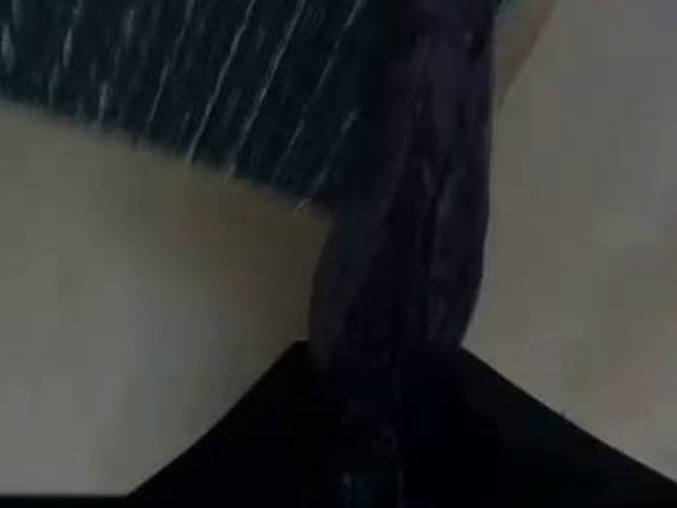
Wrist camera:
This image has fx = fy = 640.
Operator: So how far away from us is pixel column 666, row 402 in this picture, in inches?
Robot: 7.2 inches.
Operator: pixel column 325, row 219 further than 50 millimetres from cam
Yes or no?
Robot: Yes.
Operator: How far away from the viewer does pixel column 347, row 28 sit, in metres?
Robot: 0.101 metres.
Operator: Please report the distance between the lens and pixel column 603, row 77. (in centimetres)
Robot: 12.3 centimetres.
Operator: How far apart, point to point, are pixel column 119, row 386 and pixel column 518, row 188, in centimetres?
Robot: 9.0 centimetres.
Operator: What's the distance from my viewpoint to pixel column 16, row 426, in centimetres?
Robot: 12.5 centimetres.
